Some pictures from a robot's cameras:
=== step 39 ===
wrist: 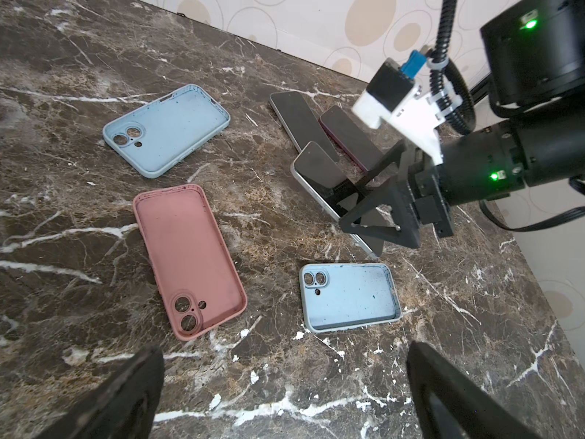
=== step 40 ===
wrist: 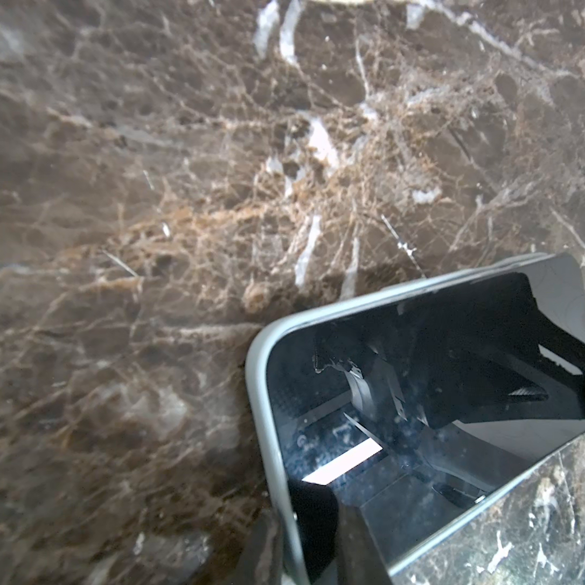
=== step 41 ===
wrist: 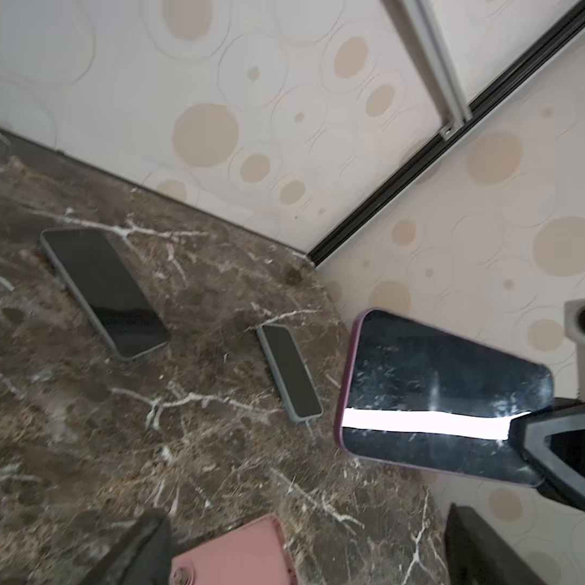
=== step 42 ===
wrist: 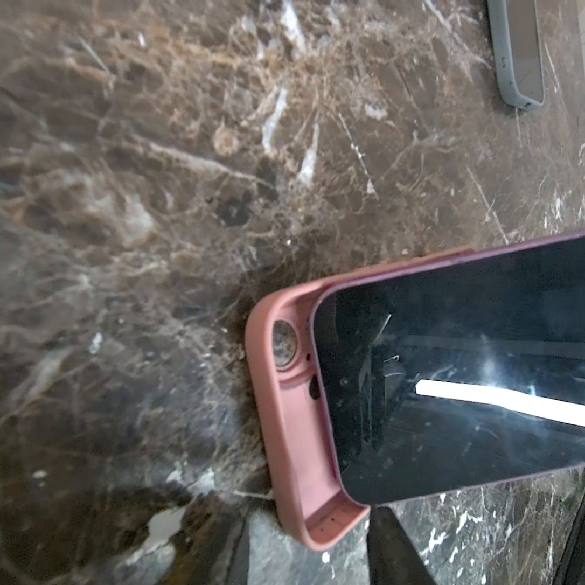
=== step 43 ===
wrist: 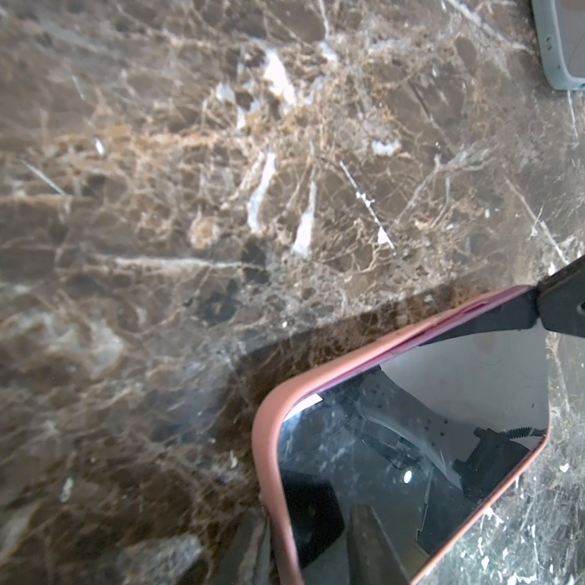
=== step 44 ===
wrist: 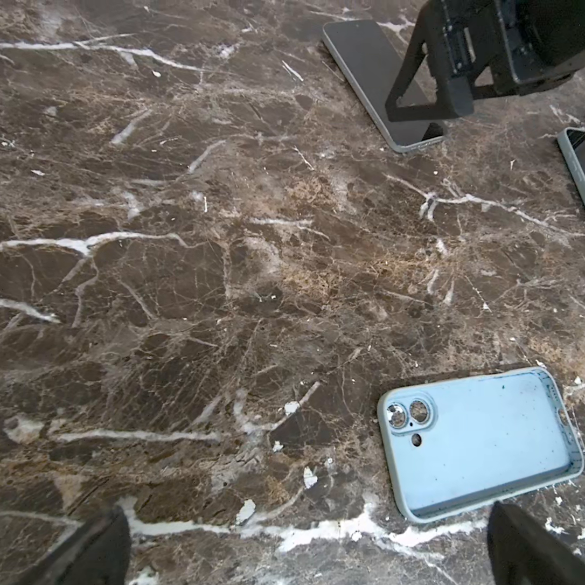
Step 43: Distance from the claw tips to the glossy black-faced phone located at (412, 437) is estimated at 4.4 cm.
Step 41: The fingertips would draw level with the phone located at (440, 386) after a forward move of 9.9 cm.
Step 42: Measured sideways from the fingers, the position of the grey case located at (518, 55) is 15.0 cm to the right.
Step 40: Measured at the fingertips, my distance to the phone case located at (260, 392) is 3.7 cm.
